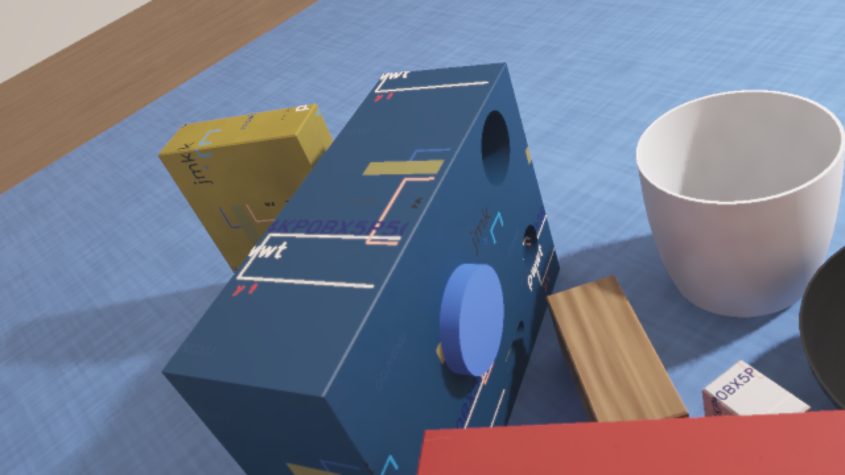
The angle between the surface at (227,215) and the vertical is 0 degrees.
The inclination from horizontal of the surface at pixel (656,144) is 89 degrees.
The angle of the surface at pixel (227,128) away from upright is 90 degrees.
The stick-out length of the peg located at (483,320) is 0.3 inches.
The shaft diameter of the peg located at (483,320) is 1.7 inches.
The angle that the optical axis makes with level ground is 37 degrees.
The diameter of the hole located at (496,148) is 1.3 inches.
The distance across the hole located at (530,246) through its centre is 0.8 inches.
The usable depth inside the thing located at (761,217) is 2.9 inches.
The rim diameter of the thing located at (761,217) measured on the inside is 3.1 inches.
